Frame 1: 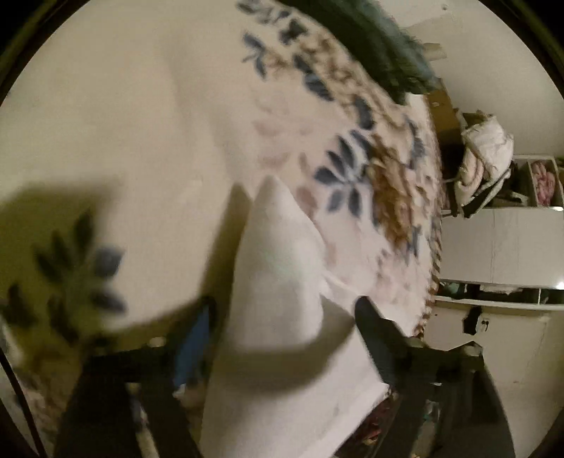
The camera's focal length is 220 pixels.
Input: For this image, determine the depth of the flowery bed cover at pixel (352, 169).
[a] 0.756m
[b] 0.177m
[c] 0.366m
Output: [b]
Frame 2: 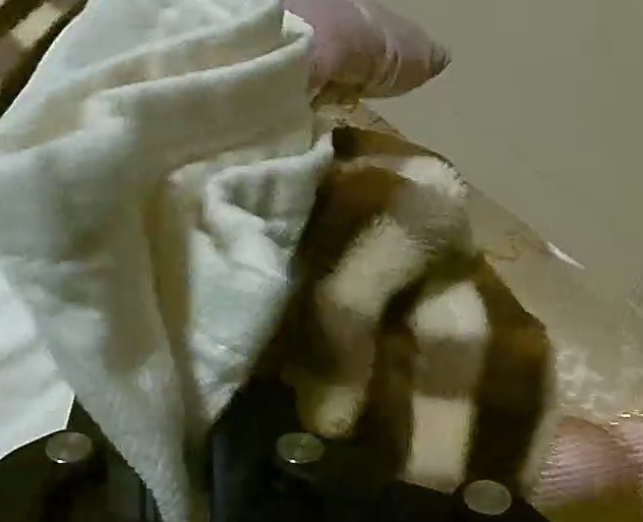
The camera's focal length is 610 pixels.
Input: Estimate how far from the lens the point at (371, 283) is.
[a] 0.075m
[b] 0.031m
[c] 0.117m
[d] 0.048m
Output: [c]
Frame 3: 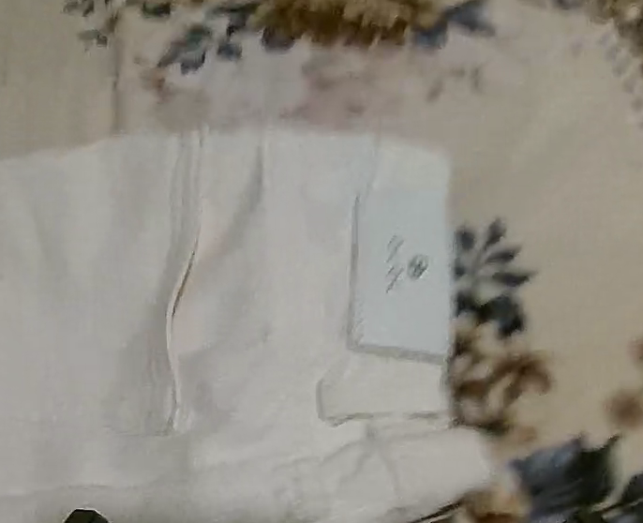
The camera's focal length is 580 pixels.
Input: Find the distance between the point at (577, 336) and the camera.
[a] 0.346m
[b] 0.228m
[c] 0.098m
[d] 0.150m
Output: [b]
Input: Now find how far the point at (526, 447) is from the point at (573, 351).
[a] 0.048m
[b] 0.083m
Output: [a]
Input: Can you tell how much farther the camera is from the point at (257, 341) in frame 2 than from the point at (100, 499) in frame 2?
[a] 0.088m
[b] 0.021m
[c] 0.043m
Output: [b]
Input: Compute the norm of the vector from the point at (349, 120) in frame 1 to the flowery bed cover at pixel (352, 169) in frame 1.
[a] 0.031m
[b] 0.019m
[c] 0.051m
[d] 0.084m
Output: [c]
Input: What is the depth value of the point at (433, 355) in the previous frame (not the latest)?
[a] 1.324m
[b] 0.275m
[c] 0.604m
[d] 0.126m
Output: [d]
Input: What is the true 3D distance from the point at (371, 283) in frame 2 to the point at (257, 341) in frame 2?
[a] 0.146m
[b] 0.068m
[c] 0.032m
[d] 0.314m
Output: [c]
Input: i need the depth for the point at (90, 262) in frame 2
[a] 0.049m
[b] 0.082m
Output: [b]
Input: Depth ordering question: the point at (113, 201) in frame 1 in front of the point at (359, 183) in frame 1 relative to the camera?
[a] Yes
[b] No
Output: [a]
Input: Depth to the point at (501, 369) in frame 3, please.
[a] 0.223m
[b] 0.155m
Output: [a]
